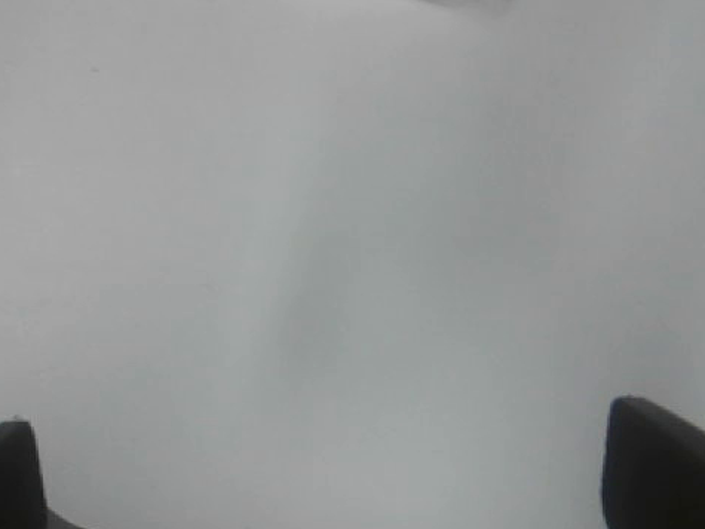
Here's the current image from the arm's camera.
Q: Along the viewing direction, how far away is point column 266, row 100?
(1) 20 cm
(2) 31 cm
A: 2
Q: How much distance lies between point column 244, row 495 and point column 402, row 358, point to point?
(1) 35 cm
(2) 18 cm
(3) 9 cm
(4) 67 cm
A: 3
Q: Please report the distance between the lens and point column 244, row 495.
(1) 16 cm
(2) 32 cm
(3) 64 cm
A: 2
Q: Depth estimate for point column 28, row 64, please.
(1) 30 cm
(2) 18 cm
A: 1
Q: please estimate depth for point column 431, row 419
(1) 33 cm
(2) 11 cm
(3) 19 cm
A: 1
